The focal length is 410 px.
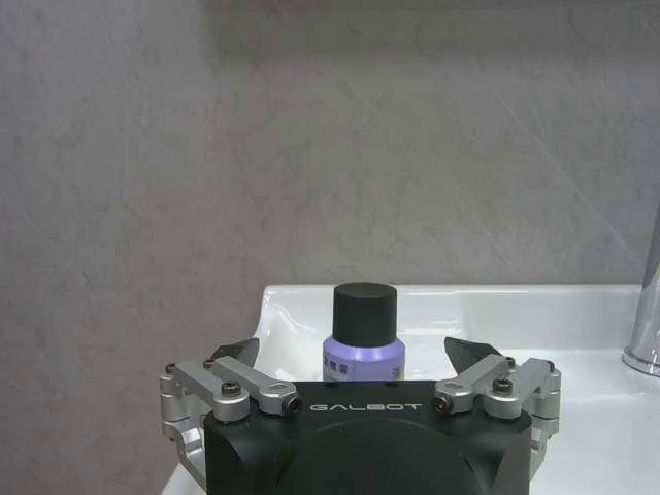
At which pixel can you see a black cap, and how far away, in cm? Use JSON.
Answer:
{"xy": [363, 336], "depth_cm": 20.5}

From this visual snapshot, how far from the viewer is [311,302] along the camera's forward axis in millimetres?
441

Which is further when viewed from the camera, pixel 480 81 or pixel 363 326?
pixel 480 81

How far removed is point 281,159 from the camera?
0.441 m

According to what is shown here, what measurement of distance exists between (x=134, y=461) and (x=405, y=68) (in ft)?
1.853

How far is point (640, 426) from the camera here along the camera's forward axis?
34.4 centimetres

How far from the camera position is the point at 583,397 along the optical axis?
360mm

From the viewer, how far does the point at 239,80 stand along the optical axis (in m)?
0.429

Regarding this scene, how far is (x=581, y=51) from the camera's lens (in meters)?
0.421

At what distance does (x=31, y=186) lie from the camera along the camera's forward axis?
449 mm

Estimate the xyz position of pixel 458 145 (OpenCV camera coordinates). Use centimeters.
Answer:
(13.8, -11.6, 43.7)

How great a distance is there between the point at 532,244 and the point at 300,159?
0.909 ft

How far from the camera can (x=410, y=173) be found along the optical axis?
442mm

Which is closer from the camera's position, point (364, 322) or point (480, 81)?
point (364, 322)

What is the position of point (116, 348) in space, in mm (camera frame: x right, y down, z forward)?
(-256, 113, 477)

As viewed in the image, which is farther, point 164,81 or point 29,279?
point 29,279

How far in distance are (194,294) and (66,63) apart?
28.3 centimetres

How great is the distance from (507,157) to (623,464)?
0.303m
